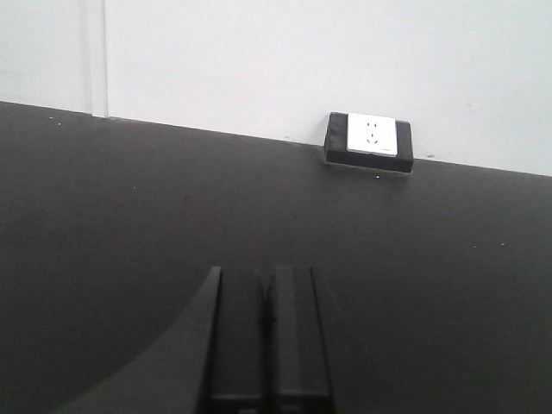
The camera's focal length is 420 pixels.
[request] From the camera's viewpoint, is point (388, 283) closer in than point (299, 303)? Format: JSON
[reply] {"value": false}
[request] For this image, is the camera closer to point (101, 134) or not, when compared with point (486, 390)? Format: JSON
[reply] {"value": false}
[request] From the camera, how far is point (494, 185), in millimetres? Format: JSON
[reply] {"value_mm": 740}
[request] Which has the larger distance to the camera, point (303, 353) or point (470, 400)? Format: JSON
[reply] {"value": "point (470, 400)"}
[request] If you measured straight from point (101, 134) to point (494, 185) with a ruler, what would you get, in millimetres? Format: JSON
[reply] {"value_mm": 679}
